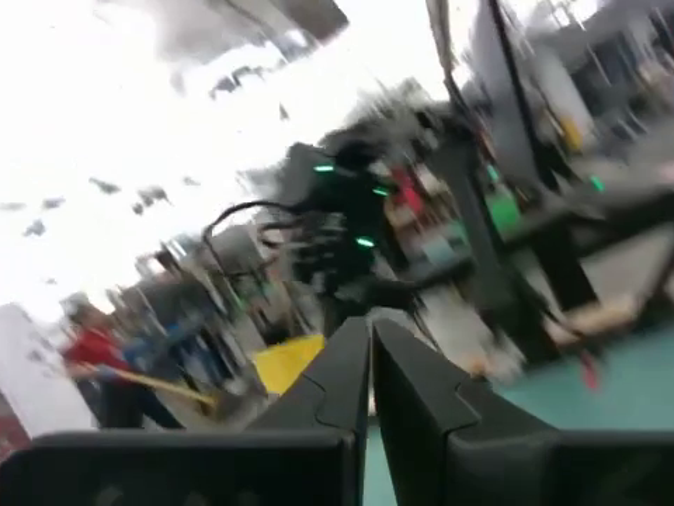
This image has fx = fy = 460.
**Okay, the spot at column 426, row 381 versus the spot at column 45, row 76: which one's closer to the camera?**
the spot at column 426, row 381

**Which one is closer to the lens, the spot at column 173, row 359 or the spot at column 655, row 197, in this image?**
the spot at column 655, row 197

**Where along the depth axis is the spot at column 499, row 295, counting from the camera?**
27 inches

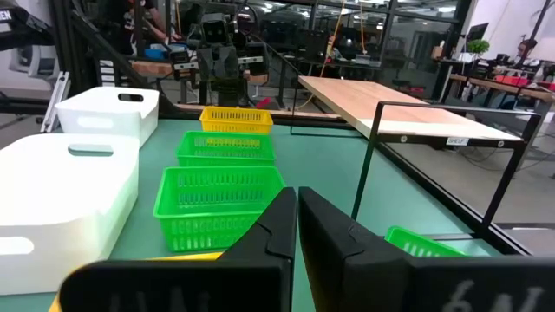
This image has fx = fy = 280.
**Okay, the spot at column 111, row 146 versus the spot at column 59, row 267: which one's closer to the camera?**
the spot at column 59, row 267

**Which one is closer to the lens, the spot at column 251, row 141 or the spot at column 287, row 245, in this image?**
the spot at column 287, row 245

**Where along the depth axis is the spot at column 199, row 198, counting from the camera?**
16 inches

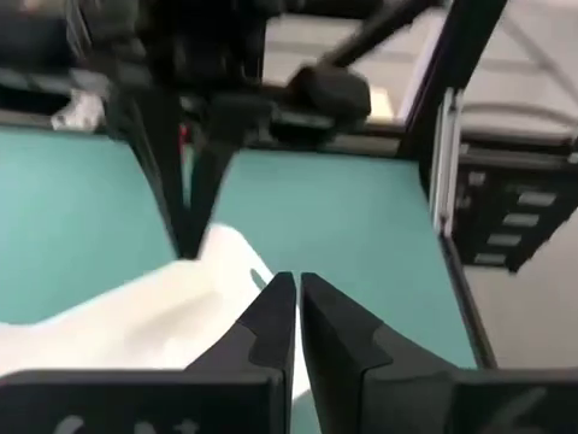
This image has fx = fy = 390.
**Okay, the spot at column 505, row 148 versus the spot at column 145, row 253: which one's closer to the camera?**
the spot at column 145, row 253

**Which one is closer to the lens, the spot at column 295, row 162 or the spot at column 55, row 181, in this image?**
the spot at column 55, row 181

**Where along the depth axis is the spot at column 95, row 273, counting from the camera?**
14 inches

